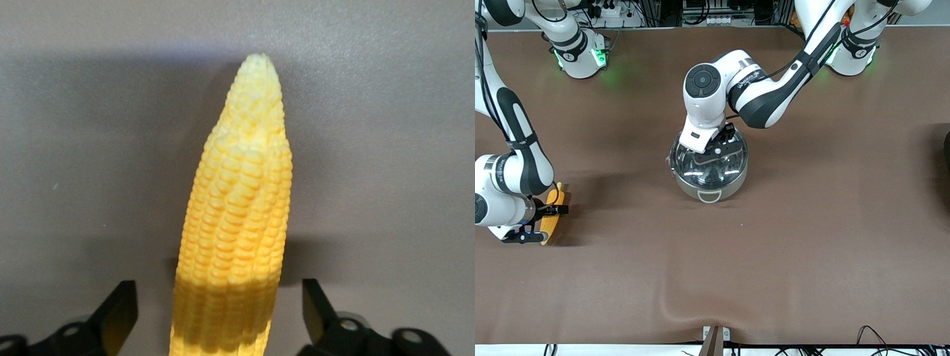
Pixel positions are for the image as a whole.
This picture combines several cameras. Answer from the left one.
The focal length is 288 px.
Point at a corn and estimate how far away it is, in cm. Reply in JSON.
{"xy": [237, 207], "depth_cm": 10.2}
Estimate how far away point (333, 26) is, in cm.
12.0
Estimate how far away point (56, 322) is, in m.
0.173
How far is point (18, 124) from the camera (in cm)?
13.4
